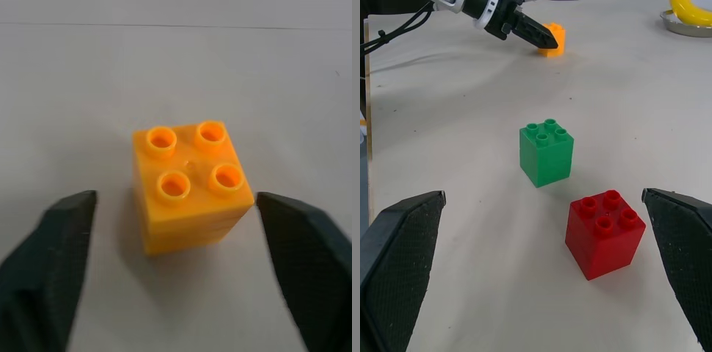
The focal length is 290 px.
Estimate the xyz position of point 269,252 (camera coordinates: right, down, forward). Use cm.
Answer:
(3.0, 2.5, 9.5)

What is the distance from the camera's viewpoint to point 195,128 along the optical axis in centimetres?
10.5

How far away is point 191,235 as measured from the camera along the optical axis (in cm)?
10.3

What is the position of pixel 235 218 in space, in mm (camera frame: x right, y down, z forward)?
(20, 14, 100)

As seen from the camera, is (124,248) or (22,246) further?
(124,248)

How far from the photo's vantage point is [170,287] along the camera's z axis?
0.107 meters

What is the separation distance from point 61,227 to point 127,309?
48mm

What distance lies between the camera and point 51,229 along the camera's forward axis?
0.067 m

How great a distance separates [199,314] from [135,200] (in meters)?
0.050

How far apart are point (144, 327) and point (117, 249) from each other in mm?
30

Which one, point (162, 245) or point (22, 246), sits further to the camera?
point (162, 245)

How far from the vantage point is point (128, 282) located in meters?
0.106

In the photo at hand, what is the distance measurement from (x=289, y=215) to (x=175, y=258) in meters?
0.049

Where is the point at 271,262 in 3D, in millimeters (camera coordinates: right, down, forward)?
(30, 27, 93)

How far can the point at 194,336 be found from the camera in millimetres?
96

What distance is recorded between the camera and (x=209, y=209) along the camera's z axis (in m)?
0.090

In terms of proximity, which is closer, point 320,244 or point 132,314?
point 320,244

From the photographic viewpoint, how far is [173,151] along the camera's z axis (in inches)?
3.88

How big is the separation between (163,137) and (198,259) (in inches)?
1.93

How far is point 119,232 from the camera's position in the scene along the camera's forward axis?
115 millimetres

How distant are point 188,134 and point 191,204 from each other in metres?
0.028
